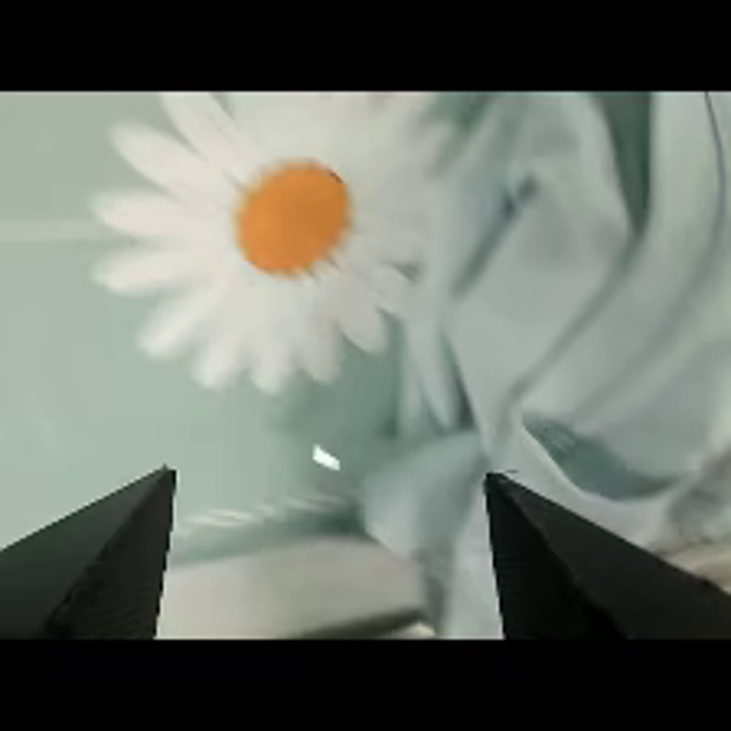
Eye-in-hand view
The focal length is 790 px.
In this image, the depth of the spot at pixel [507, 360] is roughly 31.5 centimetres.
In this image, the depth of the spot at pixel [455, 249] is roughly 28.3 centimetres.
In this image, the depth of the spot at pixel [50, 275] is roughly 23.2 centimetres.
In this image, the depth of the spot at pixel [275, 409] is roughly 28.0 centimetres.
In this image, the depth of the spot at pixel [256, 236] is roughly 25.1 centimetres.
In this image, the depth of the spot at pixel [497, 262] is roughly 29.3 centimetres.
